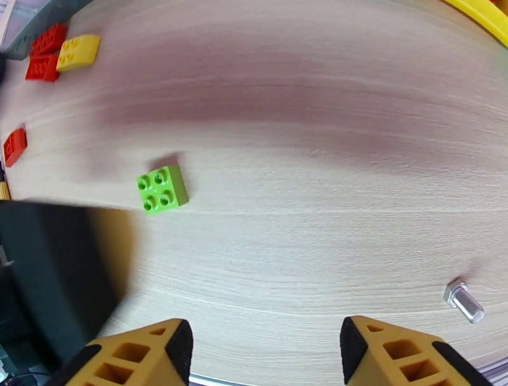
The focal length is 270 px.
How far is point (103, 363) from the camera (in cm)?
5.3
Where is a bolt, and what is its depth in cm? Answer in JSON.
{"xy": [463, 303], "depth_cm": 15.7}
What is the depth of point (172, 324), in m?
0.081
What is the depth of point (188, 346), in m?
0.086
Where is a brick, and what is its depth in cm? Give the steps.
Pixel: (163, 189)
Edge pixels: (156, 168), (167, 210)
Apparent size = sqrt((167 - 156)^2 + (210 - 168)^2) = 43 px
Actual size: about 3.2 cm
Depth = focal length * actual size / apparent size = 270 * 3.2 / 43 = 20.1 cm
